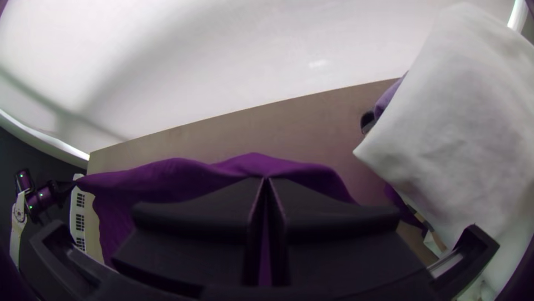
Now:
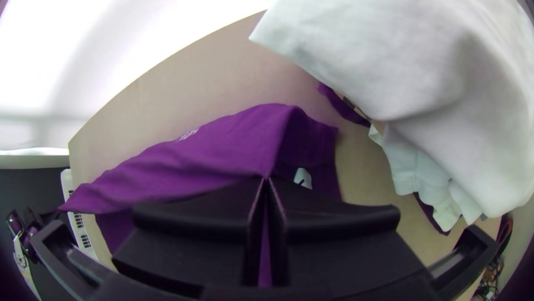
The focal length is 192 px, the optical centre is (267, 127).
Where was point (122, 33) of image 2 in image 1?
[173, 71]
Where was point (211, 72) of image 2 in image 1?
[270, 148]
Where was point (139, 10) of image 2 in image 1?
[197, 53]
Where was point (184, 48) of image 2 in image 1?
[241, 110]
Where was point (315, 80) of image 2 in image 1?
[379, 178]
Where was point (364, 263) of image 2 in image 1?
on the gripper
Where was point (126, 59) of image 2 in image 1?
[171, 98]
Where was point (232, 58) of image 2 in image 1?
[296, 138]
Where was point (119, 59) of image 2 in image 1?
[164, 96]
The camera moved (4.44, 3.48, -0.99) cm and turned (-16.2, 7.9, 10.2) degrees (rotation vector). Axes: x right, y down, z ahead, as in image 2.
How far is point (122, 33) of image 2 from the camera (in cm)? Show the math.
In image 1: (173, 71)
Lens distortion: too large to triangulate
Depth by eye ≈ 25.0 cm
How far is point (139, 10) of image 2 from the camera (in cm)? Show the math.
In image 1: (197, 53)
Lens distortion: too large to triangulate
Depth by eye ≈ 22.4 cm
